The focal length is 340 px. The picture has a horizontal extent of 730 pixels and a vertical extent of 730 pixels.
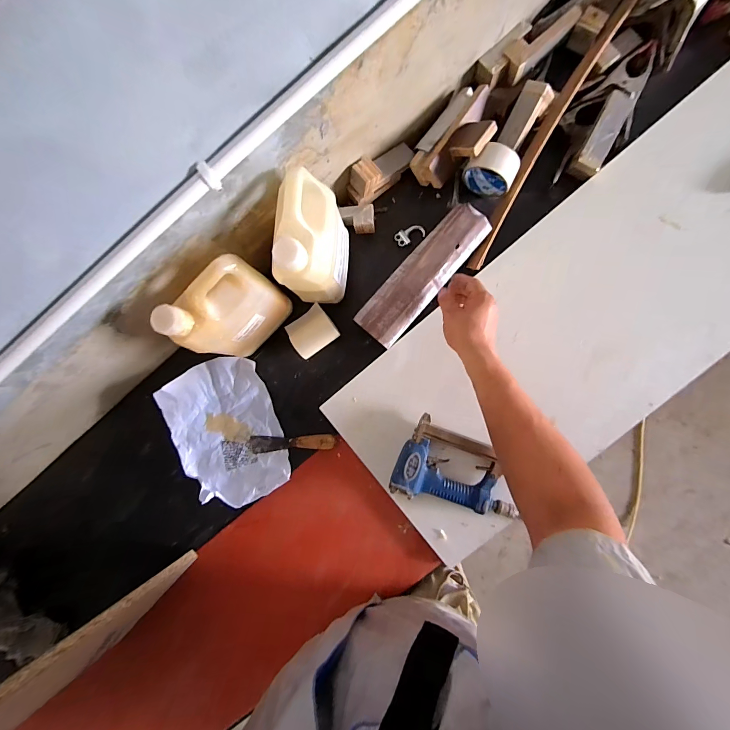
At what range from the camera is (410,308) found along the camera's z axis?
60.2cm

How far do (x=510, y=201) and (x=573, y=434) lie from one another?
42.4cm

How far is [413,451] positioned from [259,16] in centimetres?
57.3

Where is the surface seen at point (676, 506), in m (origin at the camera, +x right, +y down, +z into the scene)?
(1.211, 0.550, 1.314)

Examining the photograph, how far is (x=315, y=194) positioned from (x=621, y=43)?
65.1cm

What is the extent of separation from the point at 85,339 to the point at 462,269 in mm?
617

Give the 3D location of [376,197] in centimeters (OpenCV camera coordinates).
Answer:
(2.3, -32.1, 64.7)

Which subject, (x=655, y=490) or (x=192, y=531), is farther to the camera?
(x=655, y=490)

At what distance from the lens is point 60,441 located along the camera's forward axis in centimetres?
68.9

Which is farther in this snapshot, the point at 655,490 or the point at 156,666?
the point at 655,490

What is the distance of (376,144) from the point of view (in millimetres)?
595

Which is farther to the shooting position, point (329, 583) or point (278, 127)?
point (329, 583)

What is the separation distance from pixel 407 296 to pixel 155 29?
0.433 m

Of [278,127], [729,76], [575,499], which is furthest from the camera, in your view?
[729,76]

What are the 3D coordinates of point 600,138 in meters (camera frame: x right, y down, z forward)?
(0.403, -0.387, 0.579)

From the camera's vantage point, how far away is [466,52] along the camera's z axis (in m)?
0.555

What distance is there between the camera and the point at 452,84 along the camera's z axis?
59.8 centimetres

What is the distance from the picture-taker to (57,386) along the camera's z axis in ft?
1.805

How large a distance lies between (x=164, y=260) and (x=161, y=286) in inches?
2.46

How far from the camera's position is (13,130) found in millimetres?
281

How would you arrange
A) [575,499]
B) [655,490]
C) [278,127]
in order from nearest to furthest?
[575,499]
[278,127]
[655,490]

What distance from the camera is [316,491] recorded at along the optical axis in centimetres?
65.4

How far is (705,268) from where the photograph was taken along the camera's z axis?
1.880 feet
